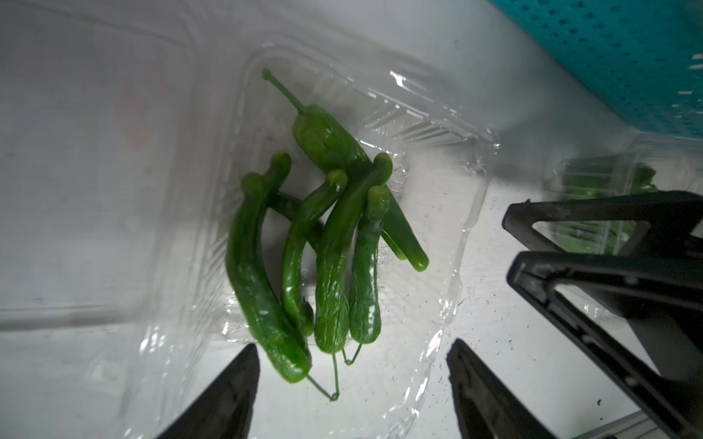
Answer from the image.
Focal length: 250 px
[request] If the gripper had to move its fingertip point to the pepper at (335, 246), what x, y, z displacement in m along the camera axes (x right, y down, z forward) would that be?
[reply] [-0.007, -0.037, 0.024]
